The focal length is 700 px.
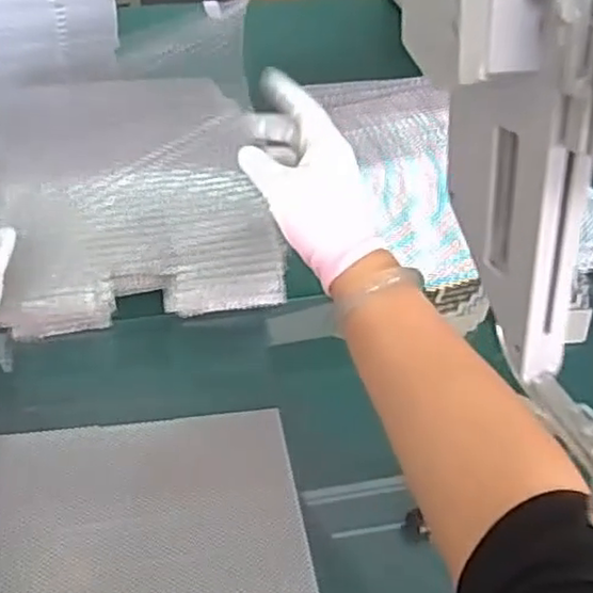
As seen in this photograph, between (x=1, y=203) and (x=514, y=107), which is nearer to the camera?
(x=514, y=107)

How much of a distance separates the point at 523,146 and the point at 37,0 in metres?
0.759

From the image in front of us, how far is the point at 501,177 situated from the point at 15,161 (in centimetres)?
54.7

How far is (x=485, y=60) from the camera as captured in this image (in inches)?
9.61

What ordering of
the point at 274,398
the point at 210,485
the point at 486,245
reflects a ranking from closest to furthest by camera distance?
the point at 486,245 → the point at 210,485 → the point at 274,398

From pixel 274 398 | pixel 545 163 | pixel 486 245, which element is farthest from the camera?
pixel 274 398

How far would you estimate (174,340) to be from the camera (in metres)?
0.768

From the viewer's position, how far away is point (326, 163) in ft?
1.716

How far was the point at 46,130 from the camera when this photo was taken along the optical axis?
723 millimetres

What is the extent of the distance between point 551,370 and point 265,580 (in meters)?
0.361

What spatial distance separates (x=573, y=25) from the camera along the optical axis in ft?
0.747

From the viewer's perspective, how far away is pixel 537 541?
0.368m

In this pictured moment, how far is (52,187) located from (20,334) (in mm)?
159

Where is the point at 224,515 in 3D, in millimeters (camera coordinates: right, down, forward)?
(-68, 197, 625)

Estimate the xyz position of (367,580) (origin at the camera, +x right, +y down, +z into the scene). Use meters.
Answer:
(0.065, 0.277, 0.691)

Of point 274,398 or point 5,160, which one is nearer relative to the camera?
point 5,160

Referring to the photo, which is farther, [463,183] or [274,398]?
[274,398]

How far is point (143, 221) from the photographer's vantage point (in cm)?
67.4

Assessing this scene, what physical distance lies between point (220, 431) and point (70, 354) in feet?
0.671

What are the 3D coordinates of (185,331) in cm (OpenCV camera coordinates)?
(-12.8, 3.9, 77.0)

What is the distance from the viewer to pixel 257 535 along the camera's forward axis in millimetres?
612

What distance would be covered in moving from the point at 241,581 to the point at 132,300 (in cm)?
31.4

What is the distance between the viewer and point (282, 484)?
63.6 centimetres
